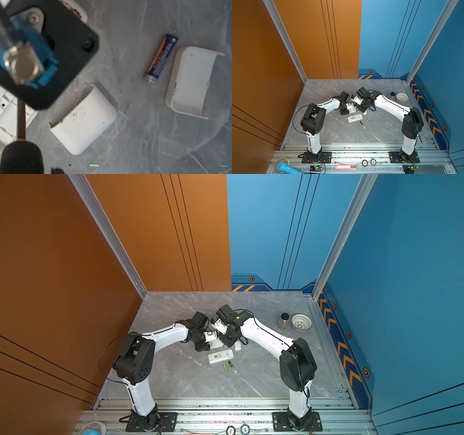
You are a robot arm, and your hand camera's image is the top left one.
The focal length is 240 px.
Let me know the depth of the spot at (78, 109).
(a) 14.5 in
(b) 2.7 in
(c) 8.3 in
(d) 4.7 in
c
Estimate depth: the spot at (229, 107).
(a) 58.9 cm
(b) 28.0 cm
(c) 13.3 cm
b
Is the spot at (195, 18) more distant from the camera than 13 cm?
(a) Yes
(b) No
a
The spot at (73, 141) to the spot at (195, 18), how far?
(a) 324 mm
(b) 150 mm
b
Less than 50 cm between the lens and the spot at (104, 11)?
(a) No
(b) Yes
b
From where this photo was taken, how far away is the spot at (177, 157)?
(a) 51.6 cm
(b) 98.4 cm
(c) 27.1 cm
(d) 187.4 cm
c
